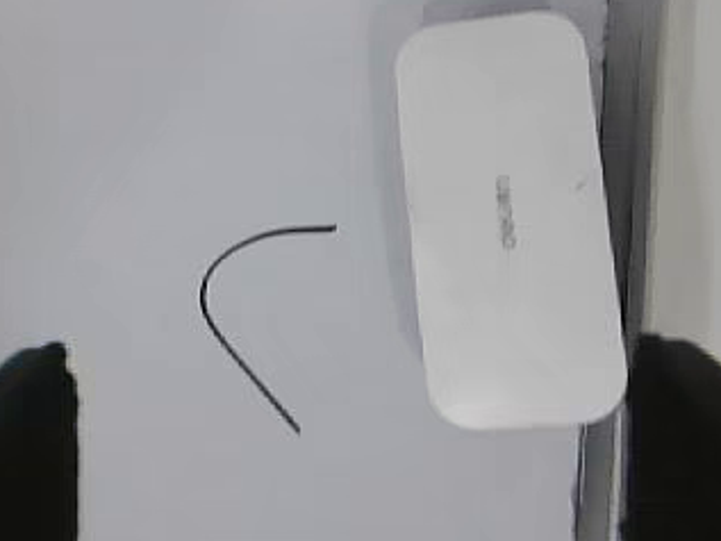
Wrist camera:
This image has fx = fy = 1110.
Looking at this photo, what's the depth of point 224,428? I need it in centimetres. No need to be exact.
I'd say 39 centimetres.
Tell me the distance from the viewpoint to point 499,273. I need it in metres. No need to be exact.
Looks like 0.35 metres.
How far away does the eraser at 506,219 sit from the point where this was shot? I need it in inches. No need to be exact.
Maybe 14 inches.
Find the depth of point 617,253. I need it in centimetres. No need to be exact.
It's about 37 centimetres away.
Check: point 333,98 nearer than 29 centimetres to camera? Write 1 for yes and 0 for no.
0
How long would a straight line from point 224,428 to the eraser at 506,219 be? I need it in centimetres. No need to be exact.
About 12 centimetres, straight-line.
